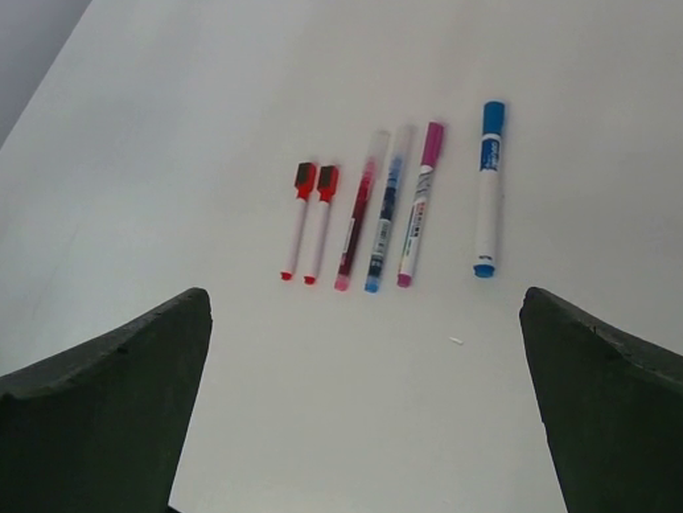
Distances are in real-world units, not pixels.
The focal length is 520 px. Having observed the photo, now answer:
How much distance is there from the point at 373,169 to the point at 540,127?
0.451ft

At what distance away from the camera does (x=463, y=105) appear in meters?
0.420

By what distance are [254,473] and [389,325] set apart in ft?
0.473

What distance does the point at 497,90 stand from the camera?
0.411 m

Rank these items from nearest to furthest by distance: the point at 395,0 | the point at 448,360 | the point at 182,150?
the point at 448,360 < the point at 395,0 < the point at 182,150

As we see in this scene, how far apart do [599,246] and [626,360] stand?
274mm

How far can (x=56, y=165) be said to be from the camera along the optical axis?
2.051 ft

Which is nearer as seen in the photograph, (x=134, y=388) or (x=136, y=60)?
(x=134, y=388)

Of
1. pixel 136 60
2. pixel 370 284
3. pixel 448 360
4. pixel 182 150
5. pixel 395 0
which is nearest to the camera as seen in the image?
pixel 448 360

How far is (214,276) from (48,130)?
1.222 feet

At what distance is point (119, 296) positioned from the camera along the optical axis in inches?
19.73

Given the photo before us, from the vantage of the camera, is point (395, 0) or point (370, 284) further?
point (395, 0)

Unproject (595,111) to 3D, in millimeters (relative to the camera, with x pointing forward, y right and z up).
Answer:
(370, 190, 108)

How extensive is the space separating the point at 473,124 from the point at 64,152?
491mm

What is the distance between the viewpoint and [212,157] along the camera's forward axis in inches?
20.46

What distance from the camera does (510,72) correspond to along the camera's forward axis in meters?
0.413

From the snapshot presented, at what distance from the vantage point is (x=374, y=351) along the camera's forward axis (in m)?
0.376

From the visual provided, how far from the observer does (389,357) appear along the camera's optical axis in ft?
1.212

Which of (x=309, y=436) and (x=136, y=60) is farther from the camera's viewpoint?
(x=136, y=60)

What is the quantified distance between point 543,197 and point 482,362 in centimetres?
12.6

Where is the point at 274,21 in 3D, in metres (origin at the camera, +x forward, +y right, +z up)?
(0.561, -0.074, 0.258)

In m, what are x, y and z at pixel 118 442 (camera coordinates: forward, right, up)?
(0.097, -0.040, -0.034)

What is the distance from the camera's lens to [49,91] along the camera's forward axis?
0.697 meters
